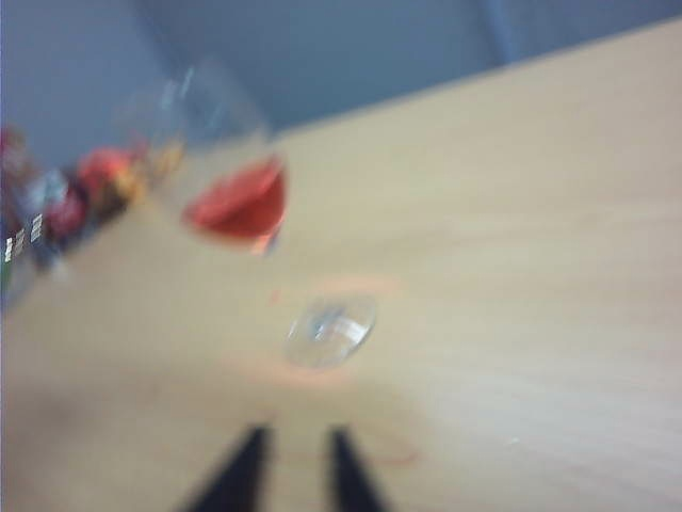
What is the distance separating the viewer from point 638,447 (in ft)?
0.671

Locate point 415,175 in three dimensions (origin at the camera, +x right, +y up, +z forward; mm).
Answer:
(73, 85, 519)

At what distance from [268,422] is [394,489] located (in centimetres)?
10.6

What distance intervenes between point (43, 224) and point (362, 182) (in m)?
0.653

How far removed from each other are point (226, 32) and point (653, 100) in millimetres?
2148

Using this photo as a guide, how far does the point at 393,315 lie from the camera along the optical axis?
34.6 cm

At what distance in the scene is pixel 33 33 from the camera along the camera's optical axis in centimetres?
200.2

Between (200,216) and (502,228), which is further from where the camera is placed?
(502,228)

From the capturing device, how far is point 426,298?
34.5 cm

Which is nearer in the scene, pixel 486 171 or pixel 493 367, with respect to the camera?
pixel 493 367

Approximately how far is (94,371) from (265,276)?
7.60 inches

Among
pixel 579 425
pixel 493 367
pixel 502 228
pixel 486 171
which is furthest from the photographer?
pixel 486 171

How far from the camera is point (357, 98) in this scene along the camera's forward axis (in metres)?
2.139

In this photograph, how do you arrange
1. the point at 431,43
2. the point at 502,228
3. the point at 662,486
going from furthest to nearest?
the point at 431,43, the point at 502,228, the point at 662,486

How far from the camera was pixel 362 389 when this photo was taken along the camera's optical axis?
0.301 m

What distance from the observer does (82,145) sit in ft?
7.020

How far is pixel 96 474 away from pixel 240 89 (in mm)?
2289

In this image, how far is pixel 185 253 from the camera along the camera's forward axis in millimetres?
639

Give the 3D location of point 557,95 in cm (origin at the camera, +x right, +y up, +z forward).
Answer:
(22.5, 17.0, 52.0)

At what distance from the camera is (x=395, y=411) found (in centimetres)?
27.6

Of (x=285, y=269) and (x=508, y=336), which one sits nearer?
(x=508, y=336)

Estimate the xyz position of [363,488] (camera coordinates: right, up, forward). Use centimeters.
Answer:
(0.3, -4.0, 8.4)

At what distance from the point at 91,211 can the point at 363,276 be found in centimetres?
74.8
